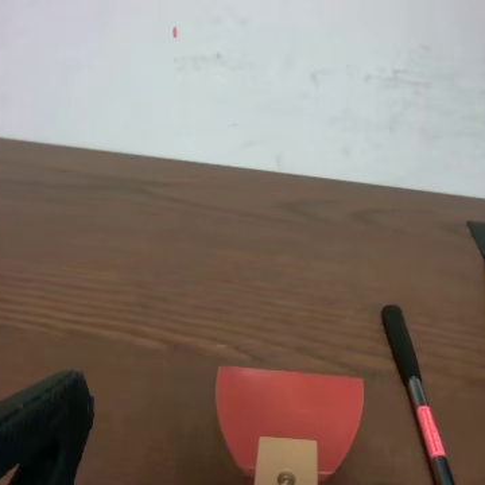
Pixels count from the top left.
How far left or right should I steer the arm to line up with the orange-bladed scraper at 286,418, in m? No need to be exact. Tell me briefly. Maybe 0.01 metres to the left.
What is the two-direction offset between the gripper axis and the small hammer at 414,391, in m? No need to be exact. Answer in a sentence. Move 0.07 metres to the right and 0.15 metres down.
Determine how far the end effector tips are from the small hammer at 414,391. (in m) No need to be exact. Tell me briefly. About 0.23 metres straight-line.
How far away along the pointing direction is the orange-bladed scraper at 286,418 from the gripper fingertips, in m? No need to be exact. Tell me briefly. 0.12 metres from the fingertips.
